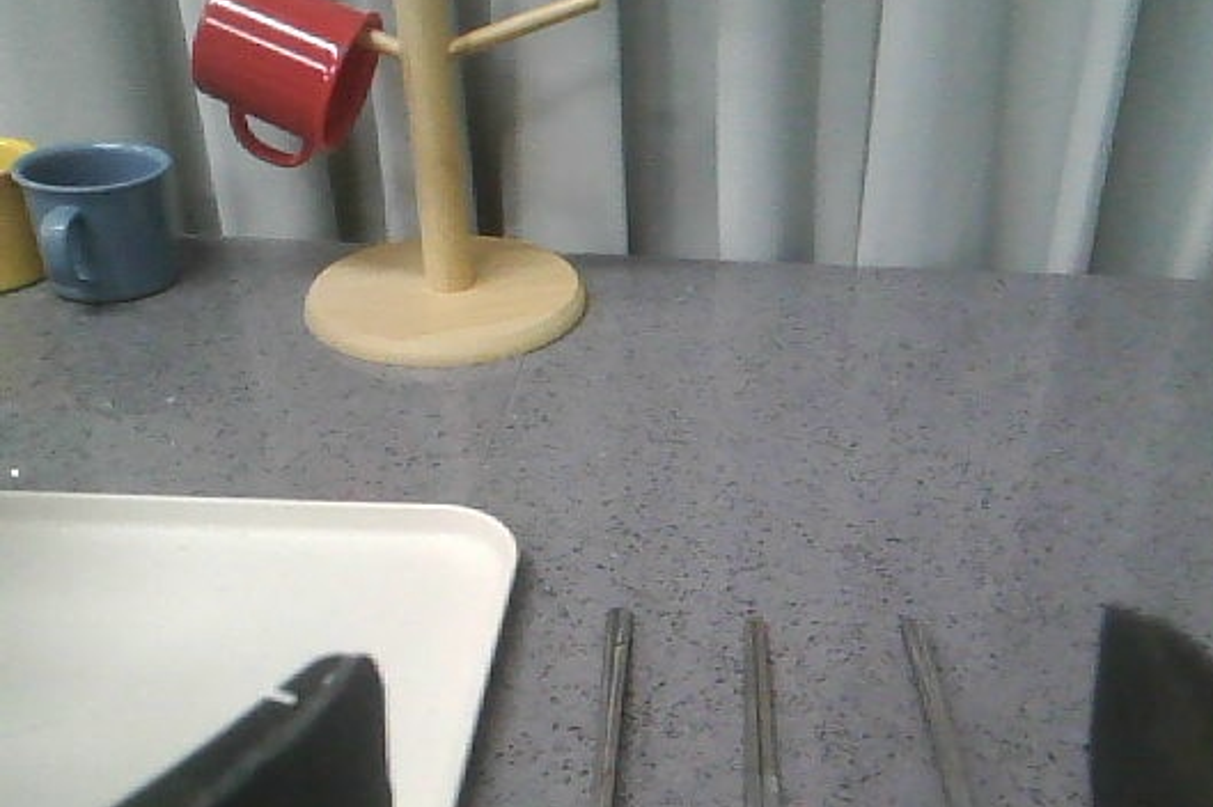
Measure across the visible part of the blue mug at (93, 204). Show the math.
Physical size: about 9.0 cm
Opposite edges: (90, 142), (100, 302)
Apparent size = sqrt((100 - 90)^2 + (302 - 142)^2) = 160 px
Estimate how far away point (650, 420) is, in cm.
53.0
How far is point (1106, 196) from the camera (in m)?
0.695
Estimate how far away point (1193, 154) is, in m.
0.684
